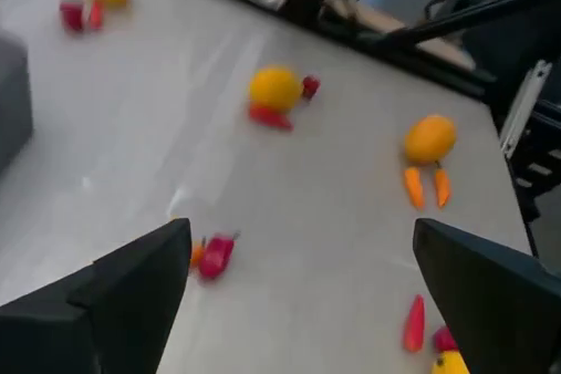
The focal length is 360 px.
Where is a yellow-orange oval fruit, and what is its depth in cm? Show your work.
Location: (430, 137)
Endpoints: (405, 139), (455, 139)
Size in pixels = 455 - 405 = 50 px
Physical size ≈ 6.0 cm
Depth = focal length * physical size / size in pixels = 360 * 6.0 / 50 = 43.2 cm
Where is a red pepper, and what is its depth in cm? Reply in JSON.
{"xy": [414, 333], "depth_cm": 31.3}
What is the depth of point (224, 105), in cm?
42.2
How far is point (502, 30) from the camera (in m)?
0.611
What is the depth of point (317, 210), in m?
0.372
